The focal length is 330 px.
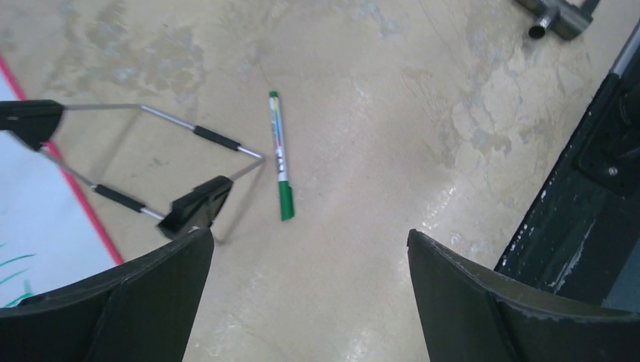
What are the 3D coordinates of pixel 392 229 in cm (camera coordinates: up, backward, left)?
(-5.0, -35.3, -7.4)

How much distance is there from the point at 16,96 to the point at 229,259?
29.2 cm

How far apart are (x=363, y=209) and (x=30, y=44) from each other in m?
0.412

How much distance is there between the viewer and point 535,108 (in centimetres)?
37.6

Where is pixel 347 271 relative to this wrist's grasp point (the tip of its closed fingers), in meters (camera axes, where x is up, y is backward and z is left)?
(-0.069, -0.197, -0.032)

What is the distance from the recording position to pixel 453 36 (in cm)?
38.2

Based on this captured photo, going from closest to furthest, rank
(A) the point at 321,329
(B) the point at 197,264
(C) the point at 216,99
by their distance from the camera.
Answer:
(B) the point at 197,264 → (A) the point at 321,329 → (C) the point at 216,99

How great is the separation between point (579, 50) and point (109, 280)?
1.665 feet

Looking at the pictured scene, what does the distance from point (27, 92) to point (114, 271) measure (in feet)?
1.274

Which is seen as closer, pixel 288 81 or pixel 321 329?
pixel 321 329

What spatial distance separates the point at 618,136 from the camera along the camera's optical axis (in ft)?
1.187

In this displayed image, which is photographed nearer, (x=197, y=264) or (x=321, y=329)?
(x=197, y=264)

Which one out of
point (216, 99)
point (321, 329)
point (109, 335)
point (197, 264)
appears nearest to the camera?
point (109, 335)

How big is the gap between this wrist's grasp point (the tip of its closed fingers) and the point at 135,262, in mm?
70

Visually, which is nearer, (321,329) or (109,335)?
(109,335)

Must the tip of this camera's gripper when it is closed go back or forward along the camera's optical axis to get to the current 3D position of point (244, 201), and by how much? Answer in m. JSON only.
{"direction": "forward", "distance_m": 0.200}

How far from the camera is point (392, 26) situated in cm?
38.0

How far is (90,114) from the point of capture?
351 mm

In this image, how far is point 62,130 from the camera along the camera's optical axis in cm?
34.7

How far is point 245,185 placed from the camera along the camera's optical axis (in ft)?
1.149

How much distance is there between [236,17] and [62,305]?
0.378 metres

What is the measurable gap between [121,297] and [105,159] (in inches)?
12.89

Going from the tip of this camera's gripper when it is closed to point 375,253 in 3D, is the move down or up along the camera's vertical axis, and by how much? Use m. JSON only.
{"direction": "down", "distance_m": 0.051}

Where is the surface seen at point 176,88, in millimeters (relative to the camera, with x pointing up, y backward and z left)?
(106, -359, 166)

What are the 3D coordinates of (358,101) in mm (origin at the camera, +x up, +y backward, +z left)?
(93, -367, -37)

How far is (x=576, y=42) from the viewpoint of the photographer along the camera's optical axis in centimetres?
38.8

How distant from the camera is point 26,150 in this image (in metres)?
0.342
